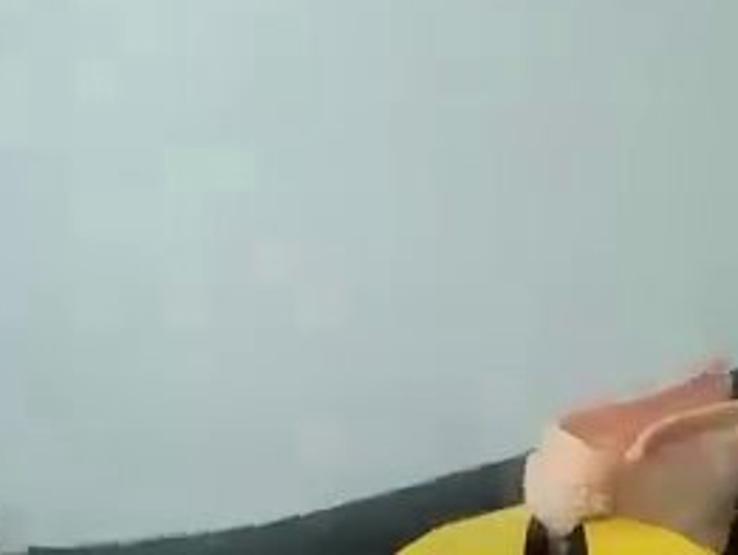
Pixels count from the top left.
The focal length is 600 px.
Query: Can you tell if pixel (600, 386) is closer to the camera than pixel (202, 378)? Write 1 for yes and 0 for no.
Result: 1
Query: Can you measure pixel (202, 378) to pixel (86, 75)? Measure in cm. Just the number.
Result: 36.6
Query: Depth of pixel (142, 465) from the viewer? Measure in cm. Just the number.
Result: 64.1
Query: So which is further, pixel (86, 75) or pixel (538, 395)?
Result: pixel (86, 75)
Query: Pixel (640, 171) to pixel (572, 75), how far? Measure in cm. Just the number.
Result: 9.6
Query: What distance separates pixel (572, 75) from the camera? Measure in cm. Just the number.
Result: 43.9
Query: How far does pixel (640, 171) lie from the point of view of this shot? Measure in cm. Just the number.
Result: 42.7
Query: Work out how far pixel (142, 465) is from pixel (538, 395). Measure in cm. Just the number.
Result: 45.9
